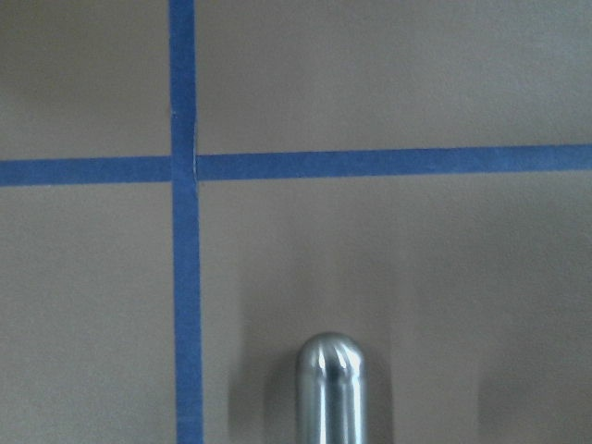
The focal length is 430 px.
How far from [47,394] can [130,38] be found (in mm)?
139

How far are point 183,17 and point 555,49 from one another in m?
0.144

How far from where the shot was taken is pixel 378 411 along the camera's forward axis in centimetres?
16.1

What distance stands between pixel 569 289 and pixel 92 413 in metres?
0.186

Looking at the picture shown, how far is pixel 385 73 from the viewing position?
16.5 centimetres

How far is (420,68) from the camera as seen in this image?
16.5cm

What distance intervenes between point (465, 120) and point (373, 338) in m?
0.090

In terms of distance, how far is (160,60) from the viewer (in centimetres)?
16.5

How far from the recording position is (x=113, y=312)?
162 mm

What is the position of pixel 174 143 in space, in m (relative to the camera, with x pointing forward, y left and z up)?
(0.164, 0.046, 0.031)

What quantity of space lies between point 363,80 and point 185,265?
0.098 m

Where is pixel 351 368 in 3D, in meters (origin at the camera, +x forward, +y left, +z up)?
(0.151, -0.019, -0.050)

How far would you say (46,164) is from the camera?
0.164 meters

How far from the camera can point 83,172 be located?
0.164 metres

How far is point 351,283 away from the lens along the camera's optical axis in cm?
16.2

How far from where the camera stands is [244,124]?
0.539ft

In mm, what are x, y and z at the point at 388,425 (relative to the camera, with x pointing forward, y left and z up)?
(161, -34, -75)

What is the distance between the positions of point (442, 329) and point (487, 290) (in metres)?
0.022
